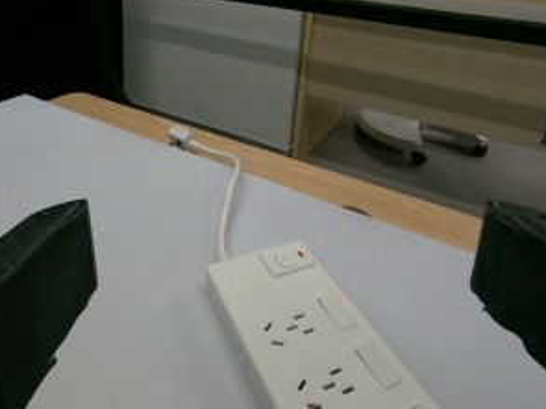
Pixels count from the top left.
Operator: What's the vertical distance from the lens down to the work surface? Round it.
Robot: ~24 centimeters.
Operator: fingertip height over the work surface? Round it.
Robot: ~18 centimeters.
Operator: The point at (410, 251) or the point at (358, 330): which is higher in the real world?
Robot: The point at (358, 330).
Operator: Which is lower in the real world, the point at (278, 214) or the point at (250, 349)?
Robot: The point at (278, 214).
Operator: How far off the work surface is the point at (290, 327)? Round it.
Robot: ~2 centimeters.
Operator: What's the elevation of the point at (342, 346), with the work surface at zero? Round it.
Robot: ~2 centimeters.
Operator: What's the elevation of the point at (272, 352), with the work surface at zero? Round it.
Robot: ~2 centimeters.
